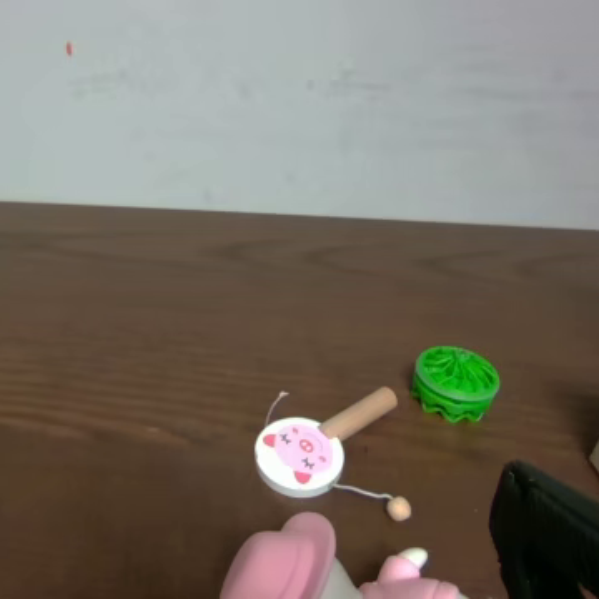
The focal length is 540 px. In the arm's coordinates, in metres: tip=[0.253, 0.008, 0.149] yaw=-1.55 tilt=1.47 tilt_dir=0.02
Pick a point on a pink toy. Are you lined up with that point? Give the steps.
Pink toy: pixel (283, 568)
Where the gripper would land if lowered vertically: below the image
Error right in the image ≈ 0.025 m
Error up in the image ≈ 0.054 m
Image right, in the arm's axes = (cos(yaw), sin(yaw)) = (cos(-1.55), sin(-1.55)) = (0.021, -1.000)
Image up, in the arm's axes = (-sin(yaw), cos(yaw)) = (1.000, 0.021)
Move = error right × image right + error up × image up = 0.025 × (0.021, -1.000) + 0.054 × (1.000, 0.021) = (0.055, -0.024) m
Target = tip + move = (0.253, 0.008) + (0.055, -0.024) = (0.308, -0.016) m
Distance to move = √(0.055² + (-0.024)²) = 0.060 m
Lined up (within 0.02 m)? 0.060 ≥ 0.02, so no
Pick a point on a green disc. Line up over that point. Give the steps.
Green disc: pixel (458, 380)
Where the gripper would land if lowered vertically: below the image
Error right in the image ≈ 0.149 m
Error up in the image ≈ 0.200 m
Image right, in the arm's axes = (cos(yaw), sin(yaw)) = (cos(-1.55), sin(-1.55)) = (0.021, -1.000)
Image up, in the arm's axes = (-sin(yaw), cos(yaw)) = (1.000, 0.021)
Move = error right × image right + error up × image up = 0.149 × (0.021, -1.000) + 0.200 × (1.000, 0.021) = (0.203, -0.145) m
Target = tip + move = (0.253, 0.008) + (0.203, -0.145) = (0.456, -0.137) m
Distance to move = √(0.203² + (-0.145)²) = 0.249 m
Lined up already (within 0.02 m)? 0.249 ≥ 0.02, so no
